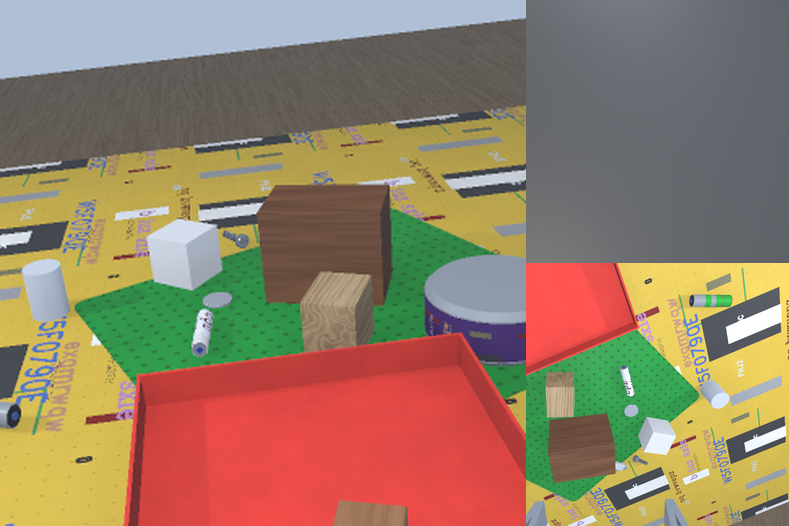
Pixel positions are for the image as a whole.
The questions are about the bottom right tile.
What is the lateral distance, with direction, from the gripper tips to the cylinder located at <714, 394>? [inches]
right 5.4 inches
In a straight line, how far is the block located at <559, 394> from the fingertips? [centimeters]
~21.0 centimeters
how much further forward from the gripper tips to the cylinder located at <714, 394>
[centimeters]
~24.7 centimeters
